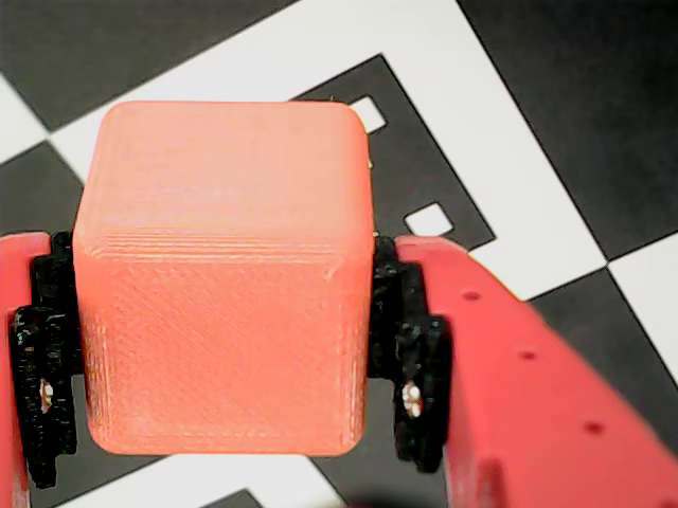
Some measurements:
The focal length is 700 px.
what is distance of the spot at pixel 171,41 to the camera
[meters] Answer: Around 0.129 meters.
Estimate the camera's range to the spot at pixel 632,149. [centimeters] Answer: Around 14.0 centimeters.
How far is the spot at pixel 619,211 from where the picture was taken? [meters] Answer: About 0.145 meters.
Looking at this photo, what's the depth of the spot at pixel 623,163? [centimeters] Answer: 14.1 centimeters from the camera.
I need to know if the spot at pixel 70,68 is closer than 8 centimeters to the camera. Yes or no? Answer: No.
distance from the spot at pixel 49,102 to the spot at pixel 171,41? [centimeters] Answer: The distance is about 2.8 centimeters.
